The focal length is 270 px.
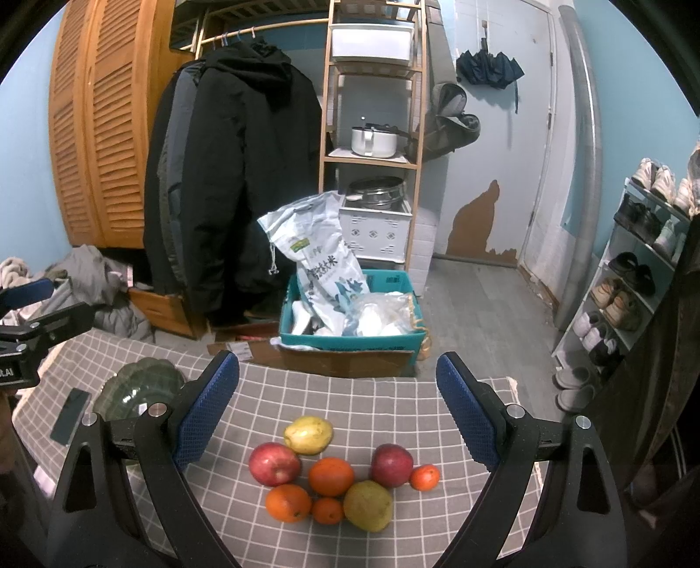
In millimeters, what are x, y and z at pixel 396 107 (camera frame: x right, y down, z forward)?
(218, -667, 852)

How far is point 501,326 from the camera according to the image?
1157 mm

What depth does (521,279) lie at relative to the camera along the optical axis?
152.0 cm

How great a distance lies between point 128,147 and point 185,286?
504mm

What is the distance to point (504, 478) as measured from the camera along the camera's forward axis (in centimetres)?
4.4

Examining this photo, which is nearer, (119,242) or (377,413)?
(377,413)

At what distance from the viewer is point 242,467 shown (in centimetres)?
32.7

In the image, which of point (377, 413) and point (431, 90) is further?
point (431, 90)

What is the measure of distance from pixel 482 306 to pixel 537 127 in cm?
117.8

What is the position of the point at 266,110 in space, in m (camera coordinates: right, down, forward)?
(-0.193, -0.463, 0.600)

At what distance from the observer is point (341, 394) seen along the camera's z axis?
17.65 inches

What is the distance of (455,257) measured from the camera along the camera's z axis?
5.516 feet

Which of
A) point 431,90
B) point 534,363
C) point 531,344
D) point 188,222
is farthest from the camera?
point 531,344

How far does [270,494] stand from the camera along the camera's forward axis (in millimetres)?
268

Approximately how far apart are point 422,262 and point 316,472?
106.9cm

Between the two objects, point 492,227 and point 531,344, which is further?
point 492,227

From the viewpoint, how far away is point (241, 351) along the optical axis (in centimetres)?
82.4

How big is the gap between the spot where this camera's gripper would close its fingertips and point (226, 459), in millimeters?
359

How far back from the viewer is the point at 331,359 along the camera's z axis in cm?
64.4

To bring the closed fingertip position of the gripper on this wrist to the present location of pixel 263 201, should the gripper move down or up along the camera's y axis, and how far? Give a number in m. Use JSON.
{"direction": "up", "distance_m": 0.240}

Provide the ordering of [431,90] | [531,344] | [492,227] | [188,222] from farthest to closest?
[492,227] > [531,344] > [431,90] > [188,222]

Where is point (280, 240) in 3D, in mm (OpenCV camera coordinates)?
(-130, -94, 593)

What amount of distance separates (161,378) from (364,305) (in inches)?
19.03

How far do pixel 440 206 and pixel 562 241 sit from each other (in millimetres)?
935

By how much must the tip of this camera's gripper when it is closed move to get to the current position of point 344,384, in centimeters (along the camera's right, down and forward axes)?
(0.9, 14.4, 32.8)

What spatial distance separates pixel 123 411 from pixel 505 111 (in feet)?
6.60

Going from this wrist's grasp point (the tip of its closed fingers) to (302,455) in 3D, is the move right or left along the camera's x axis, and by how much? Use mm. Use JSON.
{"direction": "left", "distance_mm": 58}
